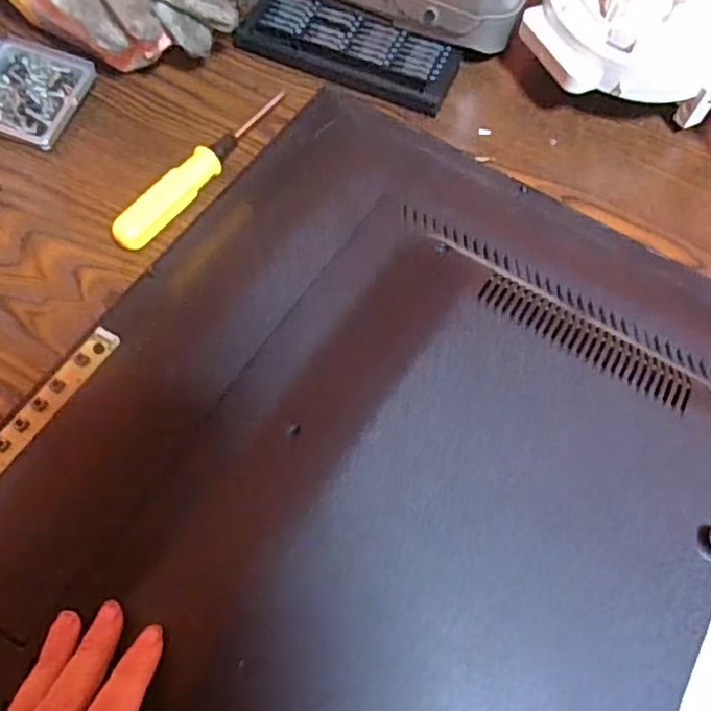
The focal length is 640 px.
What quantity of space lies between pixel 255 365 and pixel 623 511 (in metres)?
0.184

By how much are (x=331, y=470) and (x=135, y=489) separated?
93 mm

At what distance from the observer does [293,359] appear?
12.49 inches

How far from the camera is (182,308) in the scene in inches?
13.74

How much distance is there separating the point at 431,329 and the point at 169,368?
13.5 centimetres

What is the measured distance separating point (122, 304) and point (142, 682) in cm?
20.8

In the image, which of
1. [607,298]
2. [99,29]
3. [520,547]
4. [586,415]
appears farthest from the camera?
[99,29]

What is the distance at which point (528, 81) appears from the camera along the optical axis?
1.609ft

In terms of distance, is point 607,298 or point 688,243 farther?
point 688,243

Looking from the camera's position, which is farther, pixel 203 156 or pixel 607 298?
pixel 203 156

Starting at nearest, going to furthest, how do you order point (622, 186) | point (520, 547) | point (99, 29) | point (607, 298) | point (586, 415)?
point (520, 547), point (586, 415), point (607, 298), point (99, 29), point (622, 186)

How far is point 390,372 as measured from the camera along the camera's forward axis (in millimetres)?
296

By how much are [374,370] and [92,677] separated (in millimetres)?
168

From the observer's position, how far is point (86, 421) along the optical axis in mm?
320

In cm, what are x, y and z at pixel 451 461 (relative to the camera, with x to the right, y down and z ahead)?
(4.2, 4.7, 27.5)

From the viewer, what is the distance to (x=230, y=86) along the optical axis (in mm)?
465

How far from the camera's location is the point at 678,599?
250 mm

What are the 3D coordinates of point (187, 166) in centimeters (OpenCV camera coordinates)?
(-10.4, -11.6, 40.6)

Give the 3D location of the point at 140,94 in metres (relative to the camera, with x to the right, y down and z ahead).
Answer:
(-0.147, -0.177, 0.453)

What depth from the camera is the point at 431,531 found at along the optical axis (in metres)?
0.262

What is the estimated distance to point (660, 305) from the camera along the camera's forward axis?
354 mm

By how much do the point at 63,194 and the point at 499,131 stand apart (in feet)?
0.976
